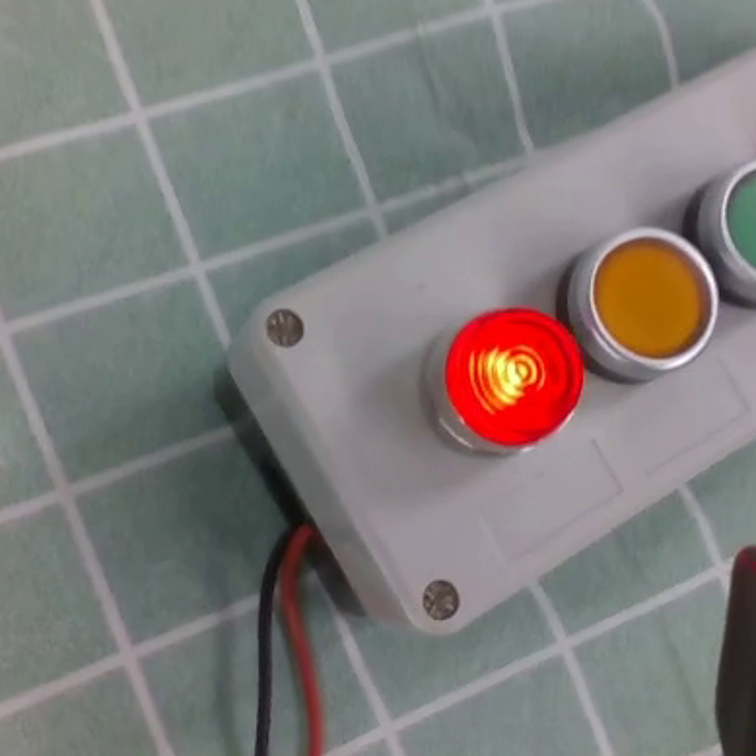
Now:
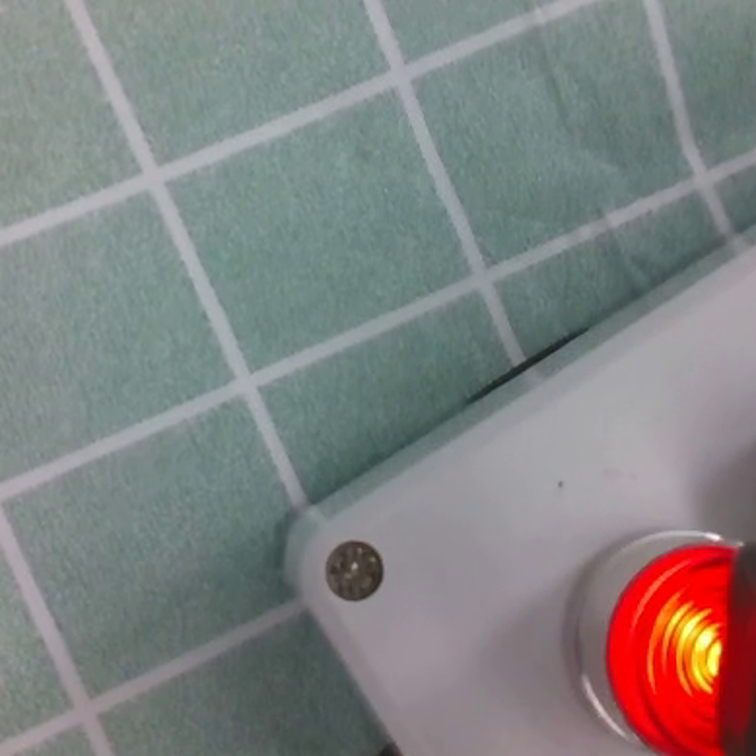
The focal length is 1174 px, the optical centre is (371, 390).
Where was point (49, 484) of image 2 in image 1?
[48, 327]
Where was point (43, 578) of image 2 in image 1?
[39, 394]
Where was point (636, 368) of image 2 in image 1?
[473, 218]
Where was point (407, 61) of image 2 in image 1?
[326, 52]
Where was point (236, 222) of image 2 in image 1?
[197, 153]
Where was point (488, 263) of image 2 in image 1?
[378, 199]
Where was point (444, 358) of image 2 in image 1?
hidden
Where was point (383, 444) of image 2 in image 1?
hidden
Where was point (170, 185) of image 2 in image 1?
[150, 122]
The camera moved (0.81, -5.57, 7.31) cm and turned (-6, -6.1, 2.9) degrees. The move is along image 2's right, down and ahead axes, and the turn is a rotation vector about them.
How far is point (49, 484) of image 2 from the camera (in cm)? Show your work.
In image 1: (48, 327)
Lens distortion: small
Corrected for the turn = (48, 327) rotated by (6, 6.1, -2.9) degrees = (171, 219)
Disparity in y = 219 - 484 = -265 px
Pixels from centre = 219 - 390 = -171 px
Depth = (focal length * move down - pixels from centre * move ahead) / disparity = (1174 * (-5.57) - (-171) * 7.31) / (-265) = (-6539.18 - (-1250.01)) / (-265) = -5289.17 / (-265) = 20.0 cm
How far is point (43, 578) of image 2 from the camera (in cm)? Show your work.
In image 1: (39, 394)
Lens distortion: small
Corrected for the turn = (39, 394) rotated by (6, 6.1, -2.9) degrees = (167, 285)
Disparity in y = 285 - 578 = -293 px
Pixels from centre = 285 - 390 = -105 px
Depth = (focal length * move down - pixels from centre * move ahead) / disparity = (1174 * (-5.57) - (-105) * 7.31) / (-293) = (-6539.18 - (-767.55)) / (-293) = -5771.63 / (-293) = 19.7 cm
